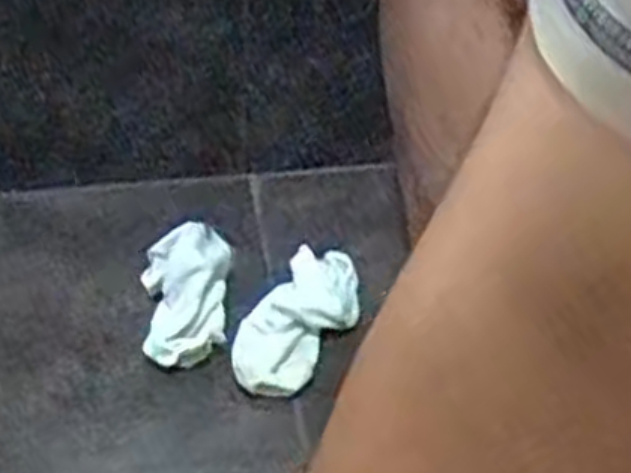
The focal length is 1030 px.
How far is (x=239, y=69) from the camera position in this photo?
81.4 centimetres

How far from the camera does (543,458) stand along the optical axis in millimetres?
275

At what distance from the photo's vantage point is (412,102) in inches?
15.34

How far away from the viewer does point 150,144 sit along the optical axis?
0.888 metres

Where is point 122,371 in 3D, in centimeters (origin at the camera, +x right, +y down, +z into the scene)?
(-14.0, 9.8, 73.3)

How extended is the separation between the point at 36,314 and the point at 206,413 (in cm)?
16.0

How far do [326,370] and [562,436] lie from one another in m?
0.464

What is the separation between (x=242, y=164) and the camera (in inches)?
35.66

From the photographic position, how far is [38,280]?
783 mm

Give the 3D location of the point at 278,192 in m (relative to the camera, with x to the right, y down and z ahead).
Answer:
(-0.033, -0.038, 0.900)

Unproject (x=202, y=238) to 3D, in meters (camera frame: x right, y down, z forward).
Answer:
(-0.084, 0.001, 0.756)

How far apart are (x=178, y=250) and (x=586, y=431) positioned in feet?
1.647

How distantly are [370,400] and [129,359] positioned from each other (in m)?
0.488

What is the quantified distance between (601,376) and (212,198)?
2.084 feet

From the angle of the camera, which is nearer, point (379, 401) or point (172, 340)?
point (379, 401)

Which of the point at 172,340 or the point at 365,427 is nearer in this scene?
the point at 365,427

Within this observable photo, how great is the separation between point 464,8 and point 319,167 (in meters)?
0.554

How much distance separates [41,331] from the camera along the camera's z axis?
2.469ft

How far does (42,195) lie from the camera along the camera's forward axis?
0.851m

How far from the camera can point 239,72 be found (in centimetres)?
81.7
